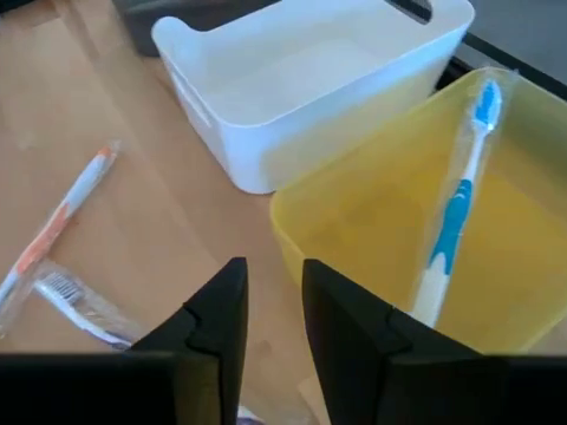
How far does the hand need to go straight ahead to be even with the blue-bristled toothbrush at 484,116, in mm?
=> Something like 141 millimetres.
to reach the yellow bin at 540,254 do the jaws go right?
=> yes
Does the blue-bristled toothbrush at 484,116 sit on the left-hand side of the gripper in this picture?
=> no
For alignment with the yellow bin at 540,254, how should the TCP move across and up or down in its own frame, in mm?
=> Move the gripper 179 millimetres to the right and 56 millimetres down.
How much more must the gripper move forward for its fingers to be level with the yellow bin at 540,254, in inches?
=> 4.8 inches from the fingertips.
